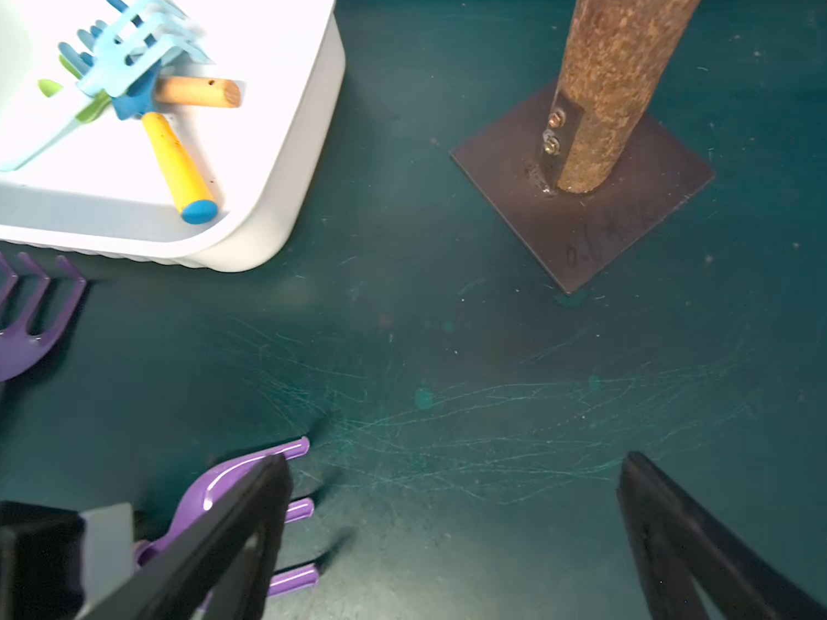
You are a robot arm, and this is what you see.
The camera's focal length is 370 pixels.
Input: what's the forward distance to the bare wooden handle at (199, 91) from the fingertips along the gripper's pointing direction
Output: 0.307 m forward.
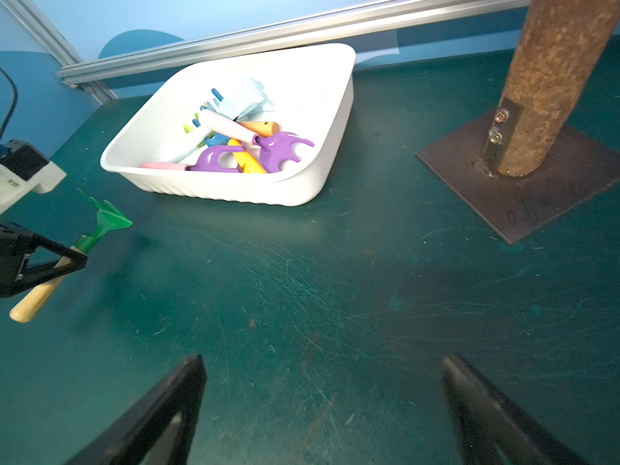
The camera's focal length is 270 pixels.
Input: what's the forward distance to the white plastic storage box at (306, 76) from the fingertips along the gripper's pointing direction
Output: 0.425 m forward.
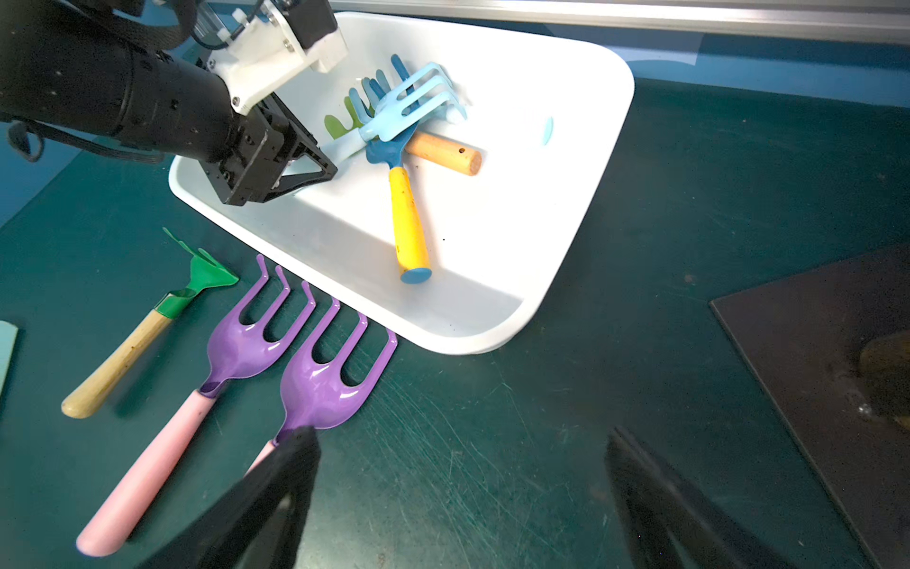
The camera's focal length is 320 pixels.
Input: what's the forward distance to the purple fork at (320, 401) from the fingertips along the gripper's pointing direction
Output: 0.109 m forward.
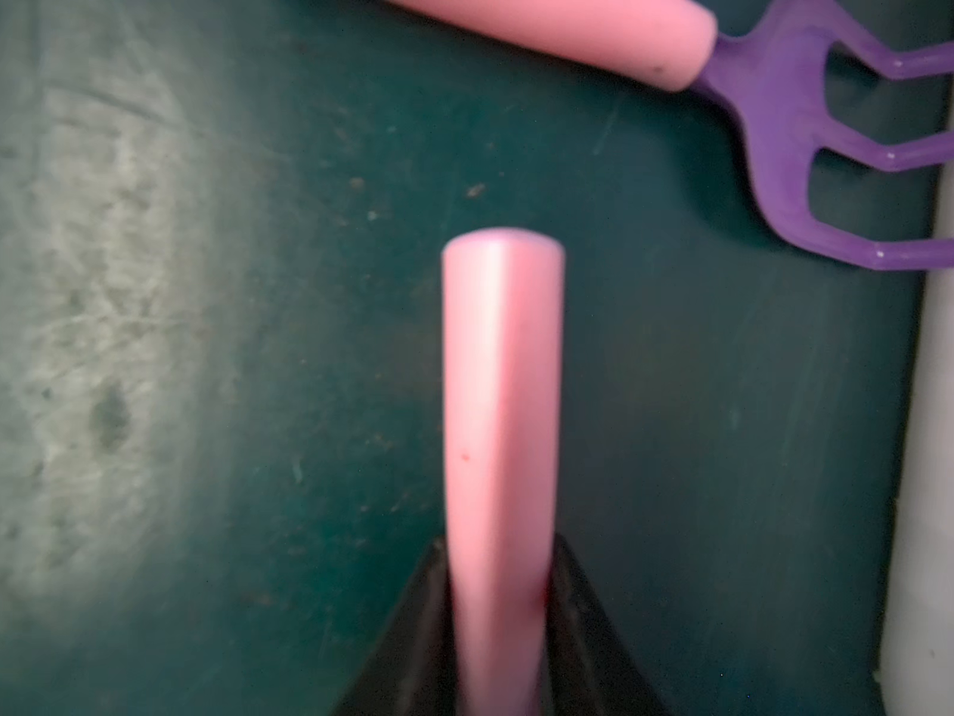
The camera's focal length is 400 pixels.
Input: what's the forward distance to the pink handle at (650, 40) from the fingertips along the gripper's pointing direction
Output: 0.053 m forward.
